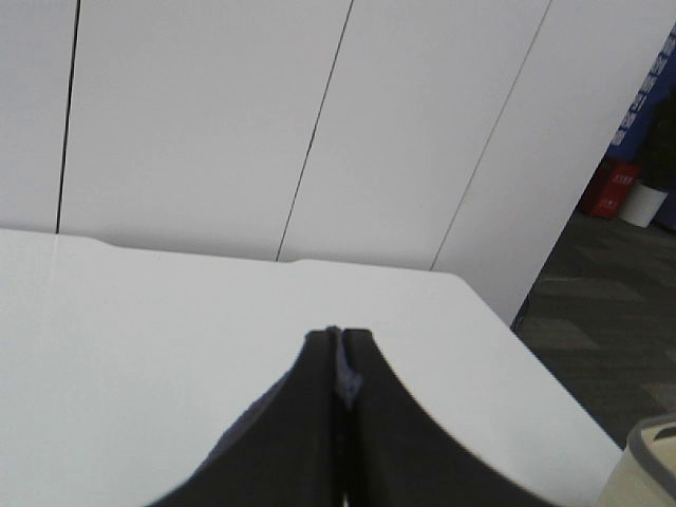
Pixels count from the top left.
Measured point to point, the towel near (343, 378) and the spot at (224, 283) are 0.857 metres apart.
The segment joining the spot at (330, 458) and the spot at (407, 179) has a length of 1.058 metres.
The depth of the spot at (407, 179) is 1.113 metres.
In the depth comparison of the spot at (391, 235) and the towel near (343, 378), the closer one is the towel near (343, 378).
